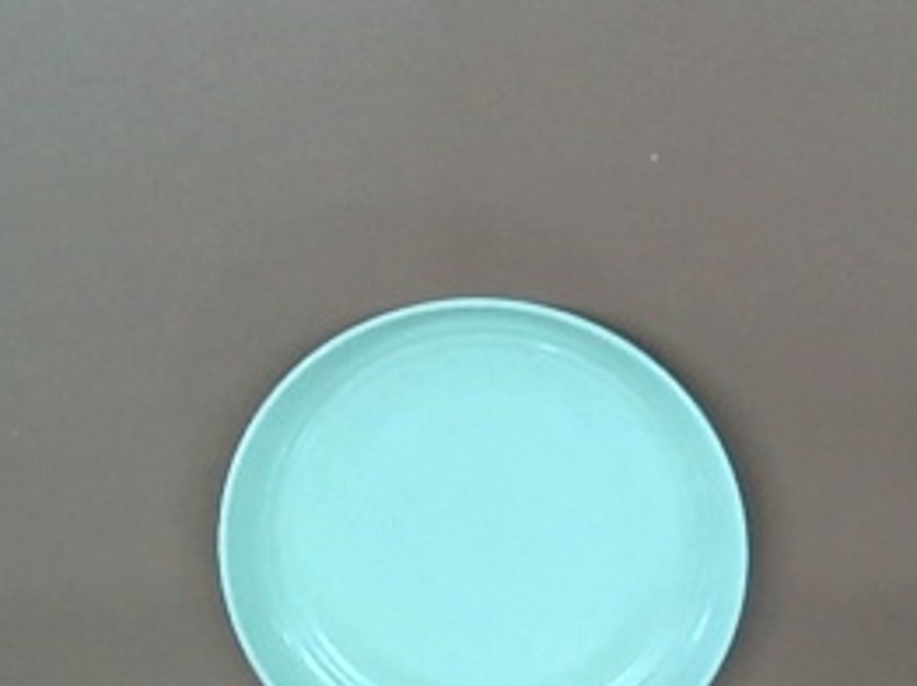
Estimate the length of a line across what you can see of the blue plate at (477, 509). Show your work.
Real span ≈ 19.9 cm
Edges: (222, 549), (747, 549)
Apparent span = 747 - 222 = 525 px
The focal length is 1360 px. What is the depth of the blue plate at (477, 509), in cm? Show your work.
Depth = focal length * real span / apparent span = 1360 * 19.9 / 525 = 51.6 cm
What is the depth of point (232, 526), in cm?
51.0
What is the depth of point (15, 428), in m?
0.526
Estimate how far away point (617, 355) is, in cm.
49.3
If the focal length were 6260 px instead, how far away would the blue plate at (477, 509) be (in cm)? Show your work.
Depth = focal length * real span / apparent span = 6260 * 19.9 / 525 = 237.3 cm
